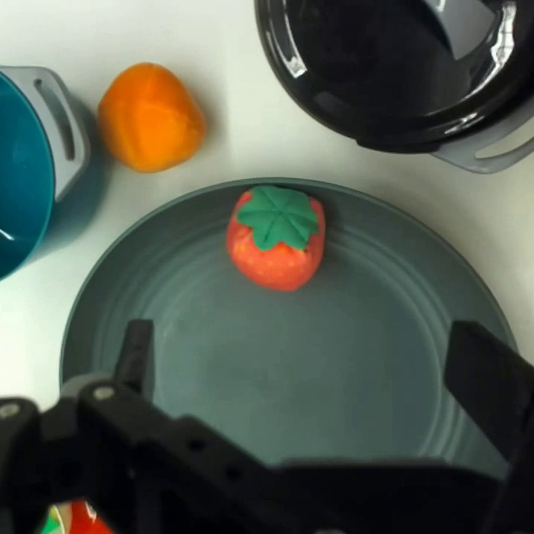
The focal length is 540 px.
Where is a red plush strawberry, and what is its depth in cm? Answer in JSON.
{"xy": [277, 221], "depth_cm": 26.0}
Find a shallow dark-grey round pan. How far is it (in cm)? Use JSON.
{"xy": [300, 368], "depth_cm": 32.3}
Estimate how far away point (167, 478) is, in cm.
8.9
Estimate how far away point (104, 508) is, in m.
0.11
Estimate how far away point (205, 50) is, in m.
0.30
